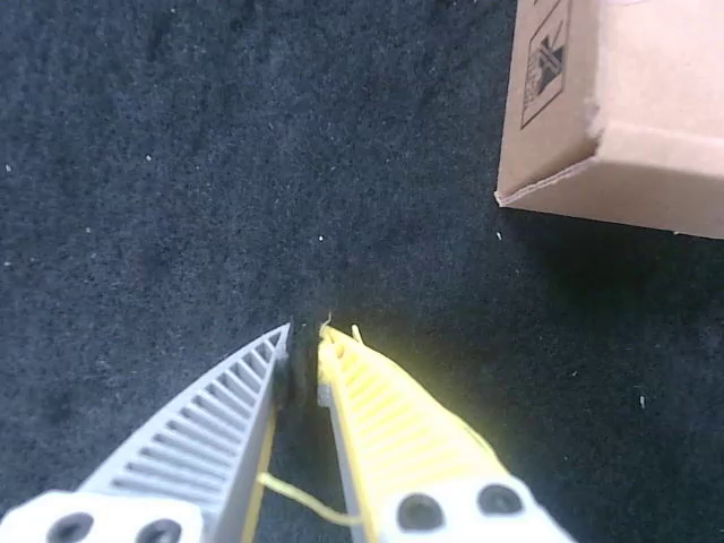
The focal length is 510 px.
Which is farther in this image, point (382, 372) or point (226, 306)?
point (226, 306)

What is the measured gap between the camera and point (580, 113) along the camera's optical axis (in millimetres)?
91

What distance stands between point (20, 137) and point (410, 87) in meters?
0.105

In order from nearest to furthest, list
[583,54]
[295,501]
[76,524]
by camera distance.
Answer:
[76,524], [583,54], [295,501]

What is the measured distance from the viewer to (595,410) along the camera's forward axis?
0.135m

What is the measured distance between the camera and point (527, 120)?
119 millimetres

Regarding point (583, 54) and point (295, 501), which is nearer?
point (583, 54)

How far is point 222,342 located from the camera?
0.135 metres

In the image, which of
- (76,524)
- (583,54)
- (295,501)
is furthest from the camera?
(295,501)

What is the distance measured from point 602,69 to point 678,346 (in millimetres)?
88

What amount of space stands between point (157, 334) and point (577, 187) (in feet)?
0.351

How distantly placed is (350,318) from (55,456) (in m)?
0.083

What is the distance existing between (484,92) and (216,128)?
2.92 inches

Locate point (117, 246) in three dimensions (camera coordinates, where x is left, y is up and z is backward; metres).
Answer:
(0.061, 0.005, -0.136)

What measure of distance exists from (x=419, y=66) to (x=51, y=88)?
10.0cm

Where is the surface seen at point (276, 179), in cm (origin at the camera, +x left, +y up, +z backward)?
(2.0, 2.3, -13.9)

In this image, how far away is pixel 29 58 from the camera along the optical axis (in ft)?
0.449

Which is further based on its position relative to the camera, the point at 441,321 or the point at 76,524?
the point at 441,321

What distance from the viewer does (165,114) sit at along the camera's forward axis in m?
0.139

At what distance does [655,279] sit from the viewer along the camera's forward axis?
0.140 m

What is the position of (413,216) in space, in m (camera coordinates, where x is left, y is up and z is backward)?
(-0.017, 0.013, -0.139)

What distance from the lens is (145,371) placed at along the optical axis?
13.4 centimetres

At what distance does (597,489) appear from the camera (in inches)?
5.16
